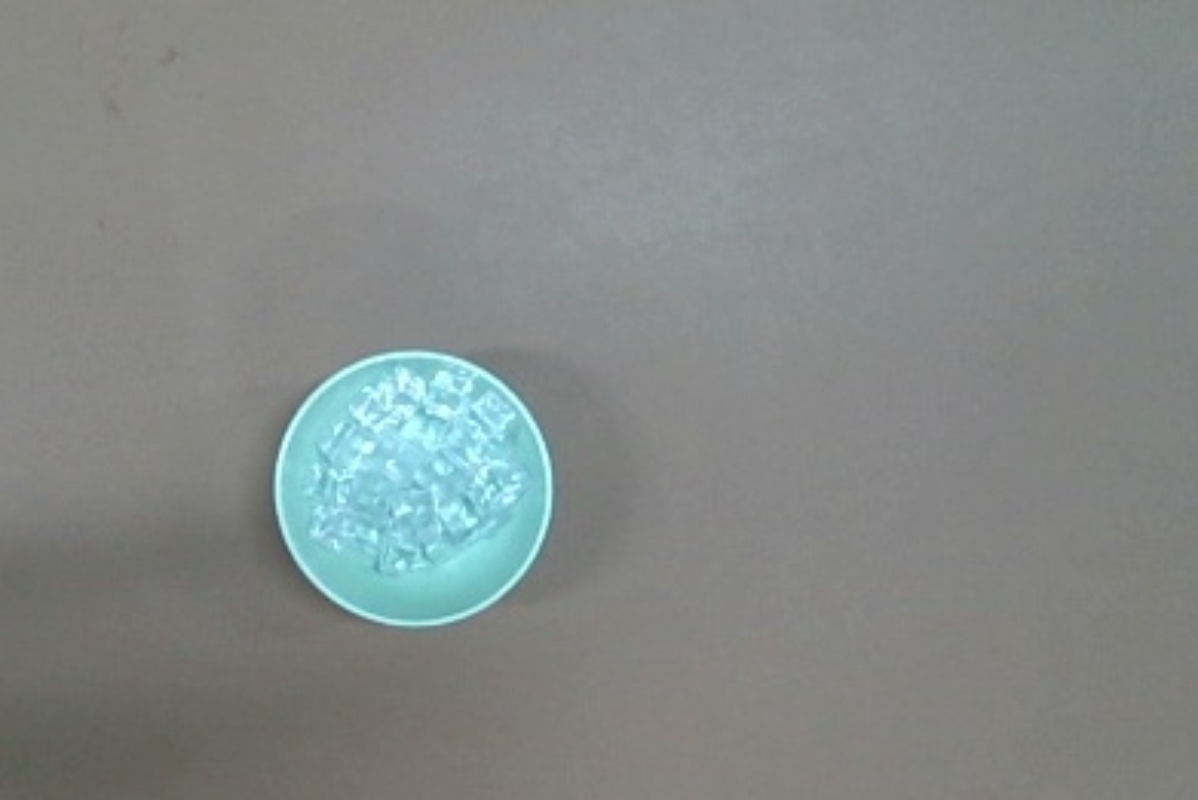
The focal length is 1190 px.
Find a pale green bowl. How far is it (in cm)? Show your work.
Pixel: (307, 540)
Opposite edges: (274, 488), (556, 488)
Apparent span = 556 - 274 = 282 px
Physical span ≈ 13.9 cm
Depth = focal length * physical span / apparent span = 1190 * 13.9 / 282 = 58.7 cm
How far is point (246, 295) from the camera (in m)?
0.611
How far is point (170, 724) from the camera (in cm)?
65.5
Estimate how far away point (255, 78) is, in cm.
59.1
